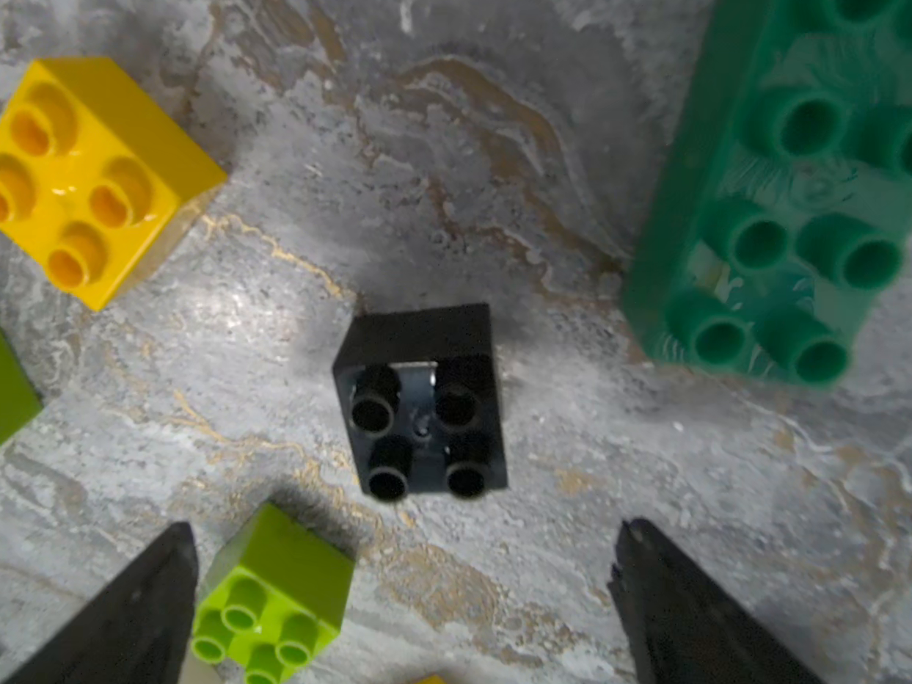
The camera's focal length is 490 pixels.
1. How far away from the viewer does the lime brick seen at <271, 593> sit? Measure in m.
about 0.12 metres
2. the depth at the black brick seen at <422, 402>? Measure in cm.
about 10 centimetres
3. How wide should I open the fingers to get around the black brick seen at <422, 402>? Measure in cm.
about 3 centimetres
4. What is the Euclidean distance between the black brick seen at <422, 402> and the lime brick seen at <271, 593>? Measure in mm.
about 68 millimetres
